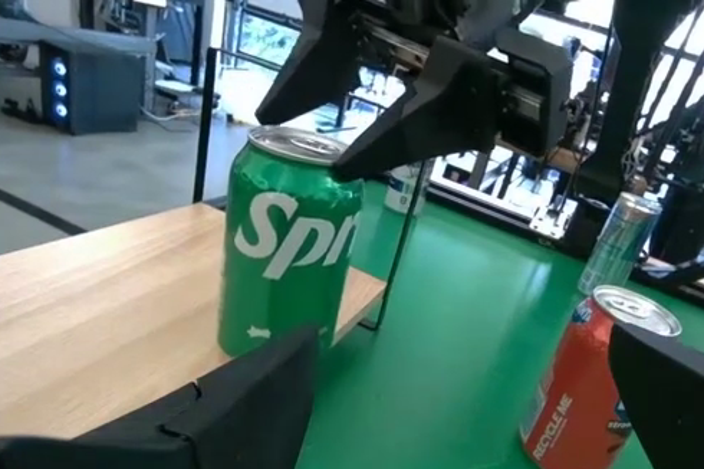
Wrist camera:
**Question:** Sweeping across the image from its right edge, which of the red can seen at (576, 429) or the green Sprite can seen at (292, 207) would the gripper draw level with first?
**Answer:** the red can

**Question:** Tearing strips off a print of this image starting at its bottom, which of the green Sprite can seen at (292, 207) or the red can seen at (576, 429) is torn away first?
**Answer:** the red can

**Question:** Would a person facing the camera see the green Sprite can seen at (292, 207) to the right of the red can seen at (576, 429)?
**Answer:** yes

